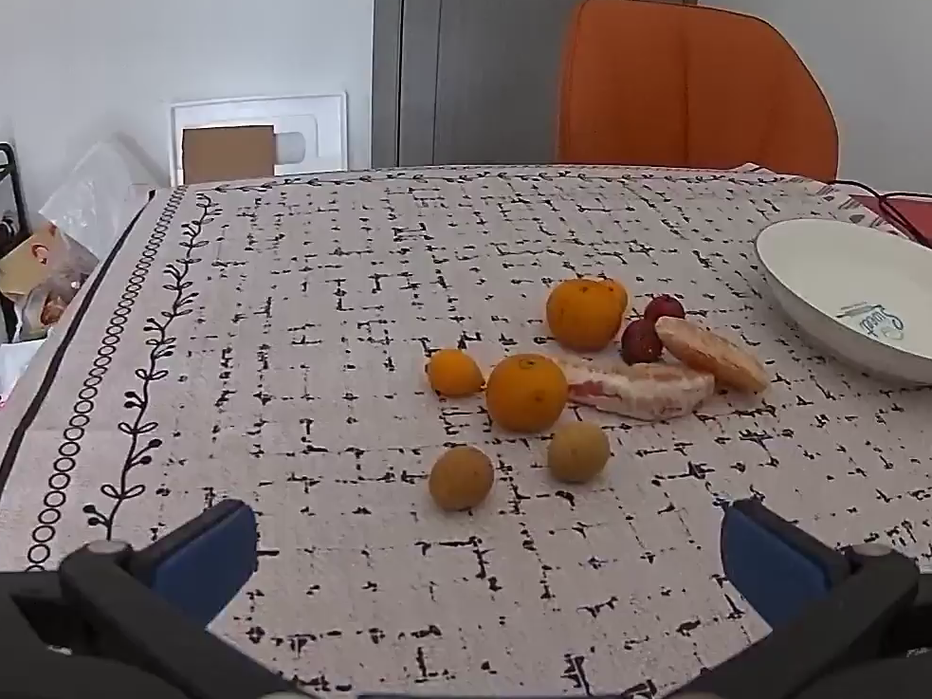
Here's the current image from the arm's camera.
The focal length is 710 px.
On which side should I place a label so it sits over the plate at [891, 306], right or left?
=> right
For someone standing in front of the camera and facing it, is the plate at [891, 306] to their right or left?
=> left
